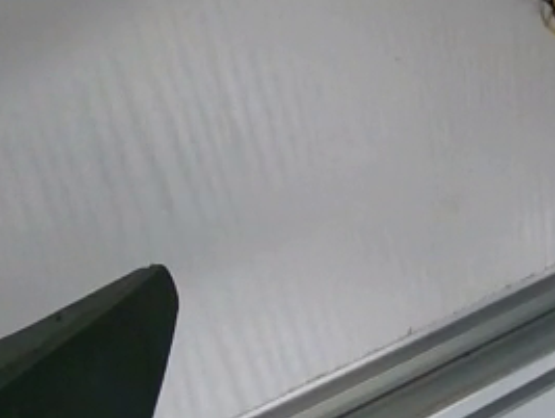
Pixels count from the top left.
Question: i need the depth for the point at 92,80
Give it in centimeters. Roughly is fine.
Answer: I'd say 22 cm.

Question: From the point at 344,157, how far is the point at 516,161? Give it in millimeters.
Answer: Close to 72 mm.

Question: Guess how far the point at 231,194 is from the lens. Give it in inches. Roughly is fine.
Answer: 10 in from the camera.

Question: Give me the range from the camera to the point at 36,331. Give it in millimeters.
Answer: Roughly 116 mm from the viewpoint.

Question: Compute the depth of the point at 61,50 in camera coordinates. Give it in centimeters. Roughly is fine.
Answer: Close to 22 cm.

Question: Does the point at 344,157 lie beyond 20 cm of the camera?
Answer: yes

